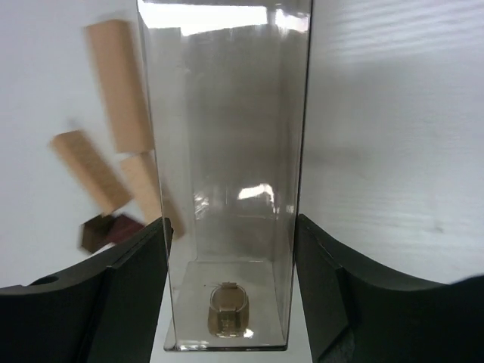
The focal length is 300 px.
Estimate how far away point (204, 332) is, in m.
0.151
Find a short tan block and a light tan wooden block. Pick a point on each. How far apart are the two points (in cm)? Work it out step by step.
Short tan block: at (138, 168), depth ≈ 23.1 cm
Light tan wooden block: at (72, 145), depth ≈ 24.8 cm
Offset in the image plane ≈ 6.4 cm
Depth offset = 24.8 − 23.1 = 1.7 cm
Distance = √(offset in the image plane² + depth offset²) = √(6.4² + 1.7²) = 6.6 cm
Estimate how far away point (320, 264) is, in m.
0.097
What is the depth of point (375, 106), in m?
0.171
